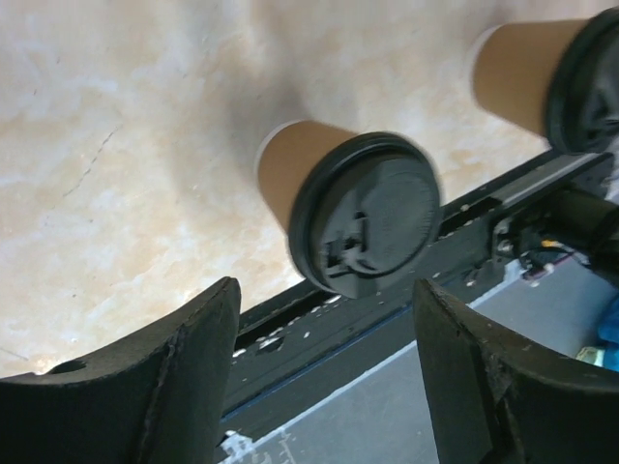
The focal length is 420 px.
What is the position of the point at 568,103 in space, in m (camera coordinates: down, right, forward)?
(-0.077, 0.156, 0.244)

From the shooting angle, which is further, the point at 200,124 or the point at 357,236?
the point at 200,124

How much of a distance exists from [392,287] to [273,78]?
228 millimetres

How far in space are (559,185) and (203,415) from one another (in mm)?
460

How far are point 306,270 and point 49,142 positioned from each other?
0.472ft

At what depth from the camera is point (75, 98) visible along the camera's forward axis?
0.209 m

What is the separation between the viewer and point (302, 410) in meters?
0.407

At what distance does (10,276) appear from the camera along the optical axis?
234 mm

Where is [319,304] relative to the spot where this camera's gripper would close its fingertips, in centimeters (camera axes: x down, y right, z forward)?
(4.4, 0.3, 21.4)

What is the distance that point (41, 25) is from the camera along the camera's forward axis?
0.190 m

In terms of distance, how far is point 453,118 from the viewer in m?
0.337

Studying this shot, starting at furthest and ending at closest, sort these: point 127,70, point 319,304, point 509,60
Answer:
point 319,304 → point 509,60 → point 127,70

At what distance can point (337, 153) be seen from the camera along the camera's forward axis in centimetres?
19.1

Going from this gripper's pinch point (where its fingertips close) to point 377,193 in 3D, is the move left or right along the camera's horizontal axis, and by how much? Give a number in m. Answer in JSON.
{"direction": "right", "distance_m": 0.027}

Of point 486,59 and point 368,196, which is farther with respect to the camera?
point 486,59

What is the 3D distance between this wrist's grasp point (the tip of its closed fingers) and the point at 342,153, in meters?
0.069

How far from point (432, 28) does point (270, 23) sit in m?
0.123

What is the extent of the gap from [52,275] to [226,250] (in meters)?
0.103

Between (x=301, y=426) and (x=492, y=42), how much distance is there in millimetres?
385

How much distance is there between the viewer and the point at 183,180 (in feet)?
0.836

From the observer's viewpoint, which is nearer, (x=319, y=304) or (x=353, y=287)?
(x=353, y=287)

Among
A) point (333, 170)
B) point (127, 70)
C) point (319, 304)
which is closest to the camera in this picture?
point (333, 170)

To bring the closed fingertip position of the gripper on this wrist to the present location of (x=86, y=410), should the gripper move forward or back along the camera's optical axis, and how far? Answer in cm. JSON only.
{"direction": "back", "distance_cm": 9.3}

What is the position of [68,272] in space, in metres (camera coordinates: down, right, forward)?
(0.023, -0.140, 0.247)

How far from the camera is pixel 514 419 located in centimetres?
7.0

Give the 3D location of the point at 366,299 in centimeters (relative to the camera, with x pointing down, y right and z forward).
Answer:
(6.2, 5.3, 38.7)

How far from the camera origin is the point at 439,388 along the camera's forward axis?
0.115 meters
